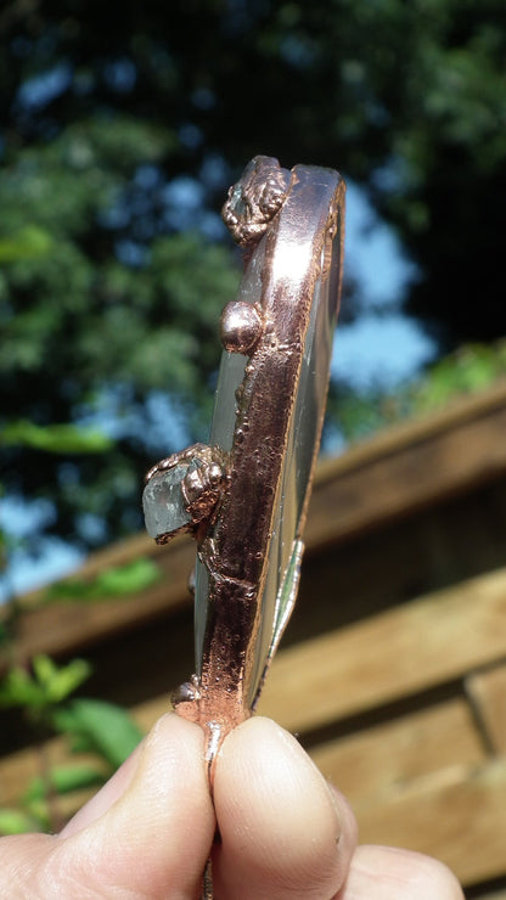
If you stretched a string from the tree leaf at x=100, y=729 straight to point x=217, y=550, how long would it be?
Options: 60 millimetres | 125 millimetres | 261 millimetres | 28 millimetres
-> 261 millimetres
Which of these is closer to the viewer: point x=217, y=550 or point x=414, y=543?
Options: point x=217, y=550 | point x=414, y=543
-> point x=217, y=550
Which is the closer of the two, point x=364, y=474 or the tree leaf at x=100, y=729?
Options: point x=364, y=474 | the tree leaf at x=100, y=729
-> the tree leaf at x=100, y=729
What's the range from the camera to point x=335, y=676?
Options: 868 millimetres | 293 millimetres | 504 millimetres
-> 868 millimetres
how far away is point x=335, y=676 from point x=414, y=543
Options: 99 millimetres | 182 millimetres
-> 99 millimetres
